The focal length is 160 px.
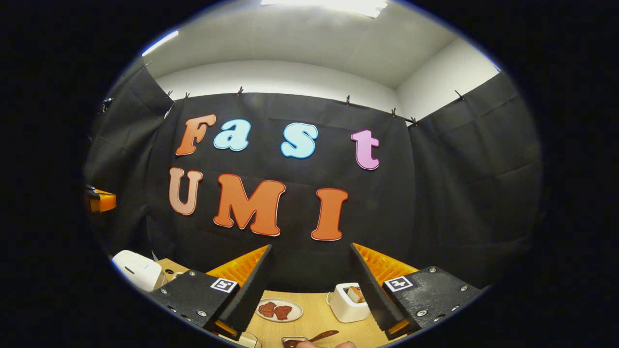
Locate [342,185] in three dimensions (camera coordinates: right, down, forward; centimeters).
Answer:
(17.2, 4.9, 84.4)

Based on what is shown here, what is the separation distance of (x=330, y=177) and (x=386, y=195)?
0.38m

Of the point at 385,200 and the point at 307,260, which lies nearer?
the point at 307,260

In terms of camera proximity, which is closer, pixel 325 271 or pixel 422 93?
pixel 325 271

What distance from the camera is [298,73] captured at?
5.623 feet

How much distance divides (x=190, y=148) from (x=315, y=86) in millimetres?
1723

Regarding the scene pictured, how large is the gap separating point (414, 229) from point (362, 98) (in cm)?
195.5

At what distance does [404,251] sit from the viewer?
0.77 m

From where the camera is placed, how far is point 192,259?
0.65 metres

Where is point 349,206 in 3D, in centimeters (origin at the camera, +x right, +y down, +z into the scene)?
(21.1, 18.0, 82.2)

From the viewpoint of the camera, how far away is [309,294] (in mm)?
637

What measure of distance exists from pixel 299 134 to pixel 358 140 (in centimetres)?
36.9

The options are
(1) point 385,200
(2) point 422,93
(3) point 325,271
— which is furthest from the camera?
(2) point 422,93

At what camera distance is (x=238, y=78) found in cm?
146.6

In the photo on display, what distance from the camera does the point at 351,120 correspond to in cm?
98.9

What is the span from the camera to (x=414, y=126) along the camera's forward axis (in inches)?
45.45

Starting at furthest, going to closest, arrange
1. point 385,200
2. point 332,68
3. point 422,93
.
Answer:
point 332,68 > point 422,93 > point 385,200

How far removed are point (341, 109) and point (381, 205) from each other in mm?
779

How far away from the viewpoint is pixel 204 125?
0.77 m

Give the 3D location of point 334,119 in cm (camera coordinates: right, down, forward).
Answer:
(15.6, -43.5, 95.7)

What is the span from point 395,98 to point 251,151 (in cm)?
256.7

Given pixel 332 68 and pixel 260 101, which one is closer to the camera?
pixel 260 101

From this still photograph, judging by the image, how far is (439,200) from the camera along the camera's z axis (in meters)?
0.74
